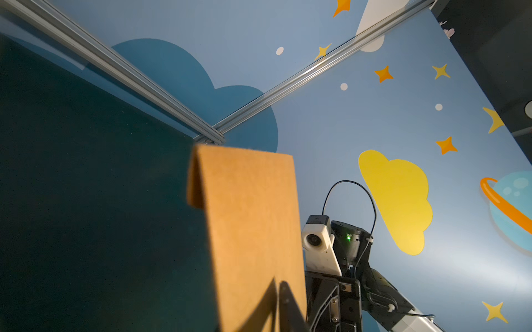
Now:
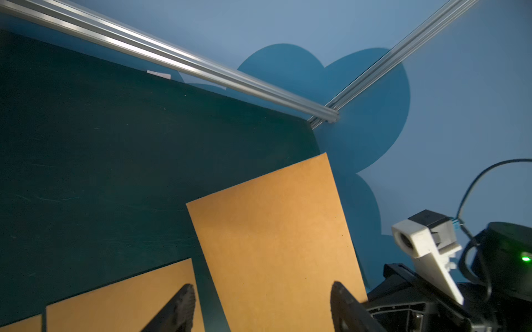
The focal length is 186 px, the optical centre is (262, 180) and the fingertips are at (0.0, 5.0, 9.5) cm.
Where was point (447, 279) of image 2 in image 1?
[336, 262]
